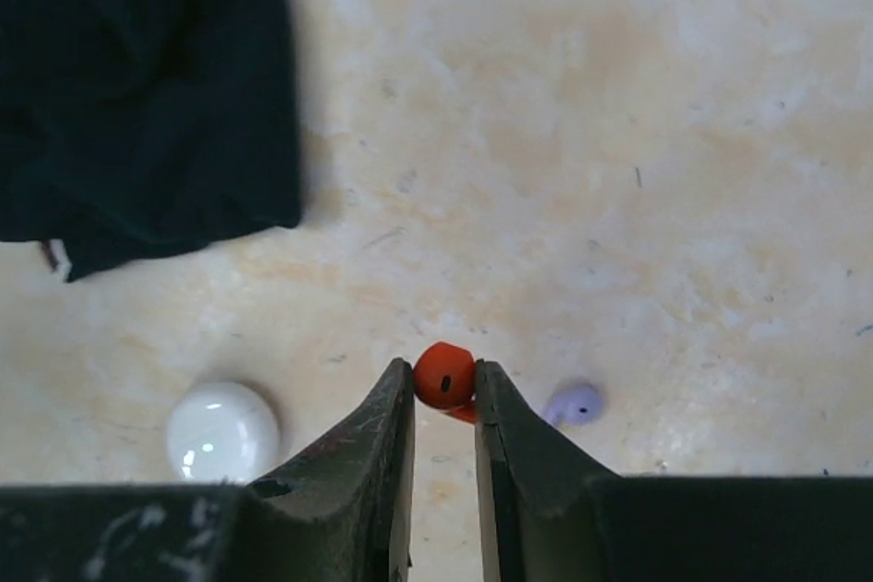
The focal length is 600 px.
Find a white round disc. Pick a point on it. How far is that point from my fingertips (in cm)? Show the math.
Where the fingertips would meet: at (451, 371), depth ≈ 14.9 cm
White round disc: at (224, 434), depth ≈ 24.8 cm
Ahead = object depth − fingertip depth = 24.8 − 14.9 = 9.9 cm
Right of the fingertips ≈ -9.7 cm
Down from the fingertips ≈ 4.0 cm
Distance = √(ahead² + right² + down²) = √(9.9² + (-9.7)² + 4.0²) = 14.4 cm
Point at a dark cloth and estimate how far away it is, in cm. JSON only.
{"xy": [138, 109], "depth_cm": 22.9}
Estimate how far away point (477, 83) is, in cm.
23.7
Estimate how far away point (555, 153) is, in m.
0.233
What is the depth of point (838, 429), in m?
0.222
